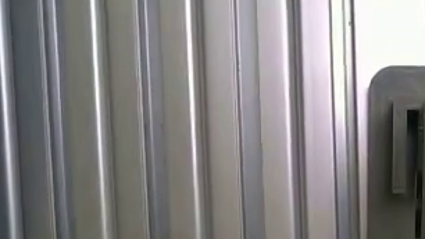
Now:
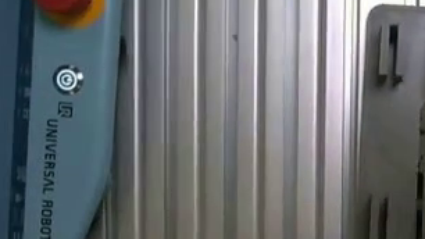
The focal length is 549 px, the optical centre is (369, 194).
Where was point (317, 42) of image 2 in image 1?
[291, 130]
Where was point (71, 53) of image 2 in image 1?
out of view
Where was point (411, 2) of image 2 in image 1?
out of view
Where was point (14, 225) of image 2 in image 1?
out of view
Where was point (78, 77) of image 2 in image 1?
out of view
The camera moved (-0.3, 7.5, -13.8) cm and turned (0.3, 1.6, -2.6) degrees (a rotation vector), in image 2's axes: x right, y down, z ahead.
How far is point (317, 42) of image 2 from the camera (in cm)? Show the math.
Match in image 1: (291, 130)
Lens distortion: small
With the camera's turn undone = (291, 130) rotated by (-0.3, -1.6, 2.6) degrees = (278, 129)
Parallax in y = 129 - 42 = 87 px
Pixels from centre = 129 - 194 = -65 px
Depth = (focal length * move down - pixels from centre * move ahead) / parallax = (549 * 7.5 - (-65) * (-13.8)) / 87 = (4117.5 - 897) / 87 = 3220.5 / 87 = 37.0 cm
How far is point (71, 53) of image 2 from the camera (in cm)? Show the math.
Match in image 1: out of view, so can't triangulate
Depth ~ 31.9 cm
